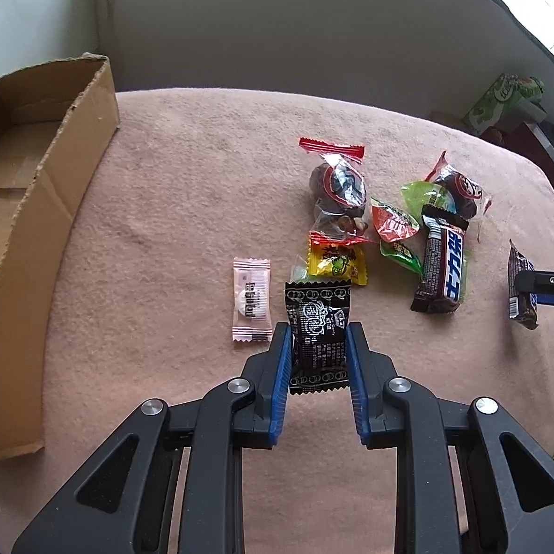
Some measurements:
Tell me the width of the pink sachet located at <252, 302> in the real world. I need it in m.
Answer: 0.020 m
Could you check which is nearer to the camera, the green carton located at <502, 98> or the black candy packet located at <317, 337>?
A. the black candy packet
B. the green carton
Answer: A
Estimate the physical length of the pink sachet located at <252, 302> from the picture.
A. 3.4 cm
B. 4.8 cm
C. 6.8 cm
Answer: B
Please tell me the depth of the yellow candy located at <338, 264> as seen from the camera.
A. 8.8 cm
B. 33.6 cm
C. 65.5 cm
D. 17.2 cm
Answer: D
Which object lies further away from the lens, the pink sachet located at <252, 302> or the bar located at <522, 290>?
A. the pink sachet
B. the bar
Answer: B
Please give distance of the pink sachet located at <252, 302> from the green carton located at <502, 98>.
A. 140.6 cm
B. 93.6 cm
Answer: B
